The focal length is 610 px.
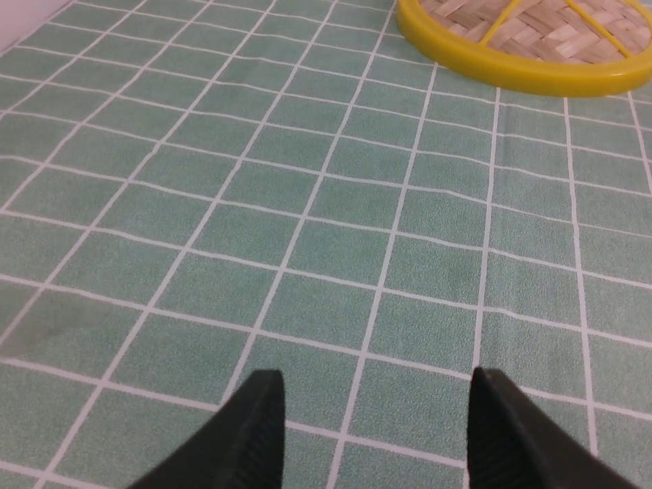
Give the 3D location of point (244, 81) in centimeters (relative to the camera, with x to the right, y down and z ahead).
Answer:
(-5.8, -11.7, 44.4)

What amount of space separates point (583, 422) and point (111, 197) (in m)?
0.26

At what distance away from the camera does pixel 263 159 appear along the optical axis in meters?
0.38

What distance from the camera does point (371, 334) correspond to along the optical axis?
28.1 centimetres

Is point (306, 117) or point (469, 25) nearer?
point (306, 117)

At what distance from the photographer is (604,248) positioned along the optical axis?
0.34 metres

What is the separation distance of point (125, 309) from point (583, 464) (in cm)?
23.9

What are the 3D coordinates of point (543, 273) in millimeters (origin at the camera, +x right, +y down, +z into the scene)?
(114, 15, 317)

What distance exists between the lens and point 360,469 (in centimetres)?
23.3

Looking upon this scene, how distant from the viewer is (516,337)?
28.4cm

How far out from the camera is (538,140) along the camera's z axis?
0.41m

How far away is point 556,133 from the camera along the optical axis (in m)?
0.42

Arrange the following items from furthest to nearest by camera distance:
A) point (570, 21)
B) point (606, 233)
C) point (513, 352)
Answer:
point (570, 21), point (606, 233), point (513, 352)

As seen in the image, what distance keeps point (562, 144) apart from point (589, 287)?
0.14 meters

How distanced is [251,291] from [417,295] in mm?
81

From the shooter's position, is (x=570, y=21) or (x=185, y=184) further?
(x=570, y=21)

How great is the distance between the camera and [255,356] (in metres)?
0.27

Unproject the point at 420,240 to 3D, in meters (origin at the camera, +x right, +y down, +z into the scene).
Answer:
(0.051, -0.002, 0.330)

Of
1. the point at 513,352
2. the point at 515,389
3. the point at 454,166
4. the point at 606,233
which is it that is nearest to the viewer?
the point at 515,389

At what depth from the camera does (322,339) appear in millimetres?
277

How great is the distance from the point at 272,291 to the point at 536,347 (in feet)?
0.42

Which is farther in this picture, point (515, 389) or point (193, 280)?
point (193, 280)

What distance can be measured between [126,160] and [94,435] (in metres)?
0.18
